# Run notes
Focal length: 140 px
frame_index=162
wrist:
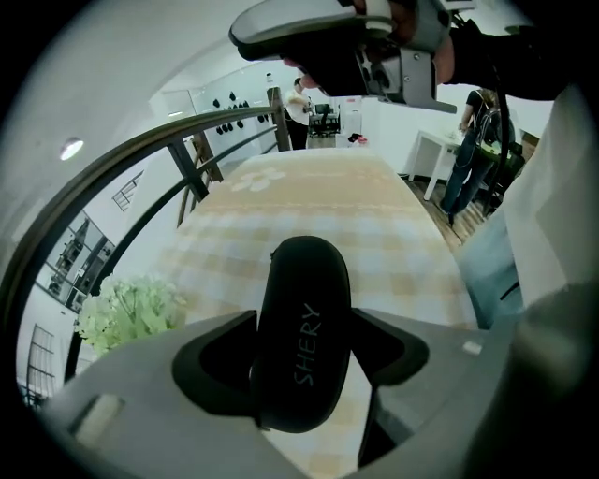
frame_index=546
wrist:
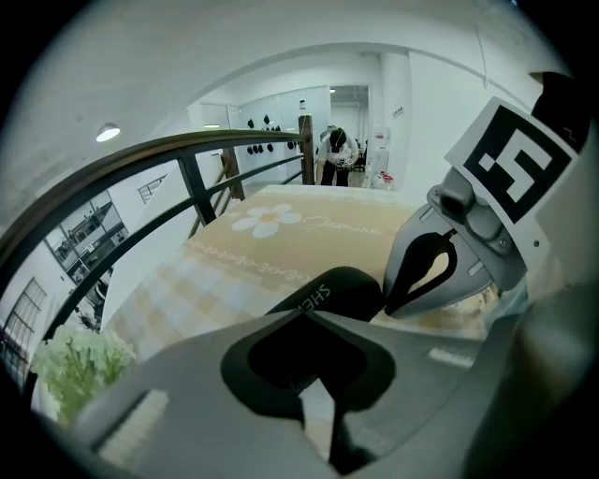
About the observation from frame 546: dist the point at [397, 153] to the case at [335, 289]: 250.6 cm
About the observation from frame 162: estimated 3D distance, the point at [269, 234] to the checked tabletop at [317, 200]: 12.8 cm
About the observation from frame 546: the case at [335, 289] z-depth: 12.8 cm
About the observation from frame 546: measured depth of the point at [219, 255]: 25.2 cm
